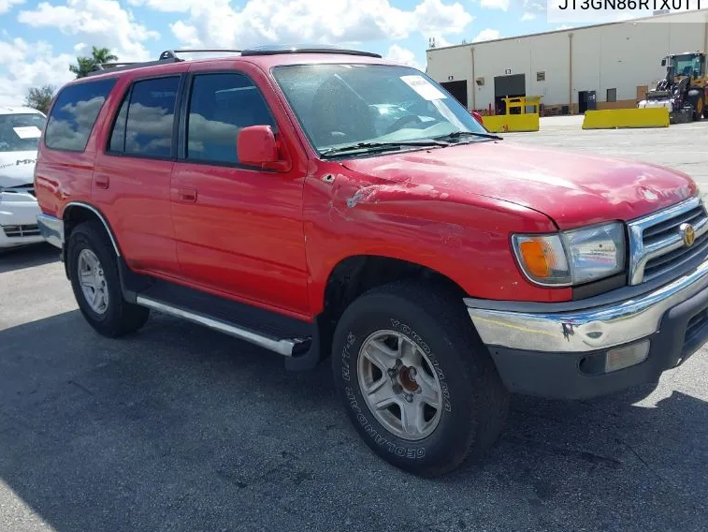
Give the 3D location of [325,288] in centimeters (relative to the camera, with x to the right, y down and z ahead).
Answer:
(-14, 11, 353)

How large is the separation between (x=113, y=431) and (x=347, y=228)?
1873 mm

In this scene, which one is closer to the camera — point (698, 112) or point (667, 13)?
point (698, 112)

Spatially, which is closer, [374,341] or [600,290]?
[600,290]

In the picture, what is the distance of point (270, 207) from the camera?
3686mm

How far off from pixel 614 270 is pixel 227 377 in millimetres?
2737

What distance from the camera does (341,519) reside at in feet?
9.62

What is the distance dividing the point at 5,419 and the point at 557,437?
327 centimetres

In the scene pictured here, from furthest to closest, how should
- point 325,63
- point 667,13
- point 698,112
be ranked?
1. point 667,13
2. point 698,112
3. point 325,63

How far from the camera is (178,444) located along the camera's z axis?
3.72 meters

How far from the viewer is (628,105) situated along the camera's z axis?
4880 centimetres

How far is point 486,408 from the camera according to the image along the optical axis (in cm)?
292

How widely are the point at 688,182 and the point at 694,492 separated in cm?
153

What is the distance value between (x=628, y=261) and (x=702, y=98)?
29288 mm

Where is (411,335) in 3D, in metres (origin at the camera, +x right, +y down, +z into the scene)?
(0.26, 0.31, 3.03)

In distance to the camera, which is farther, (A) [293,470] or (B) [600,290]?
(A) [293,470]

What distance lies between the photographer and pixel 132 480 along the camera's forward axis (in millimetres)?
3395

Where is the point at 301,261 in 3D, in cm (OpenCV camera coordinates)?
(-27, -2, 360)

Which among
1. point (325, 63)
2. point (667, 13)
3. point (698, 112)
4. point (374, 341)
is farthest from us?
point (667, 13)

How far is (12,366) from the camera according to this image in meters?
5.15

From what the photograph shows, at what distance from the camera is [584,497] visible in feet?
9.64

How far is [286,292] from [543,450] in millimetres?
1578

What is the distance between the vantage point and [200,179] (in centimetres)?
416
